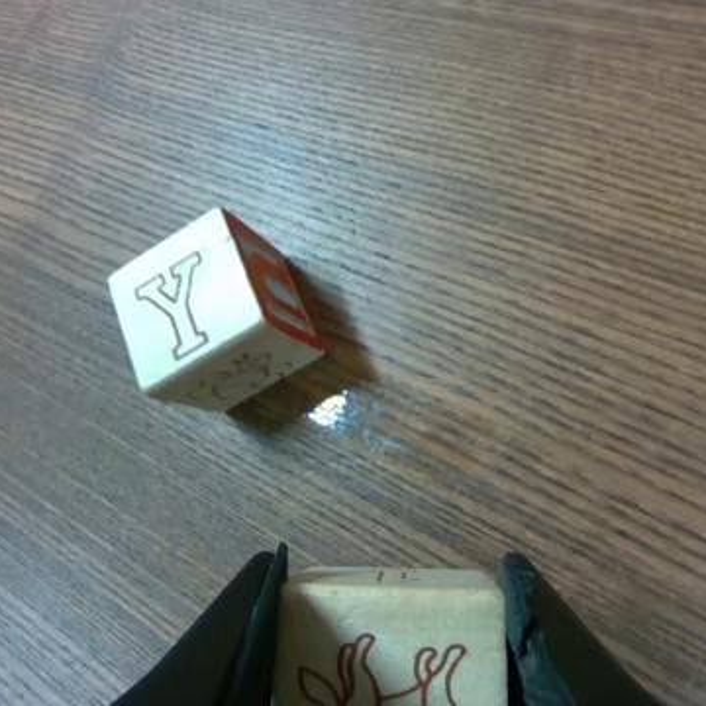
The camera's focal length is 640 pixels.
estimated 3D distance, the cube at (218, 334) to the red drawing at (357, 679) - 70 millimeters
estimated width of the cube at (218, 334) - 39 millimeters
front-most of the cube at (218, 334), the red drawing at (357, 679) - the red drawing
